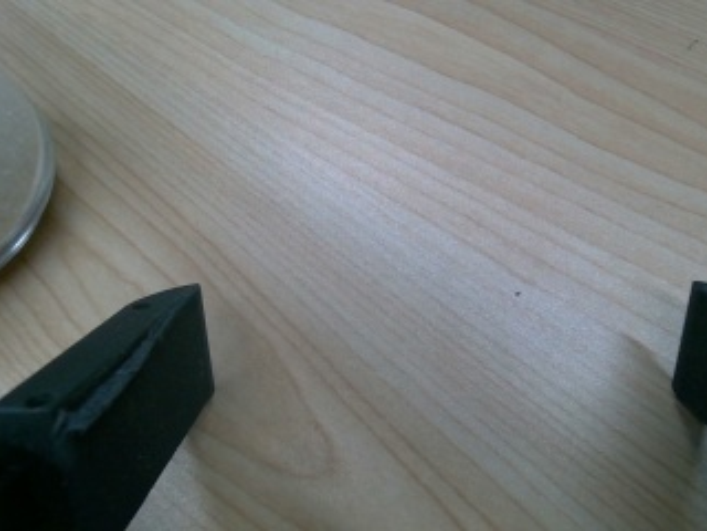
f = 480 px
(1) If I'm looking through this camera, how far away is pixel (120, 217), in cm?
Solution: 13.7 cm
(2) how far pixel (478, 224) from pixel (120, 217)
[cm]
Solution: 9.8 cm
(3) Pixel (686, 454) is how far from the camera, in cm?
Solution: 9.6 cm
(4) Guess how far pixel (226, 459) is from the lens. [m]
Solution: 0.107 m
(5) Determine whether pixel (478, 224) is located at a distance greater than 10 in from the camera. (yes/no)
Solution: No
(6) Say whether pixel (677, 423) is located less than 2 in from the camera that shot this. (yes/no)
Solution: No
